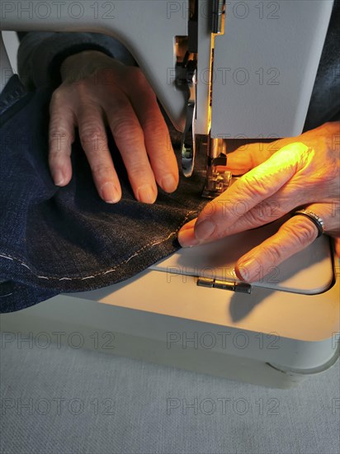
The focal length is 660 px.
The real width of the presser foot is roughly sixteen millimetres.
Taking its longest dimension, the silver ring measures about twenty-one millimetres.
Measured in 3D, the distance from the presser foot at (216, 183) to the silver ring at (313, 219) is seventy millimetres.
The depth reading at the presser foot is four hundred fifty-four millimetres.
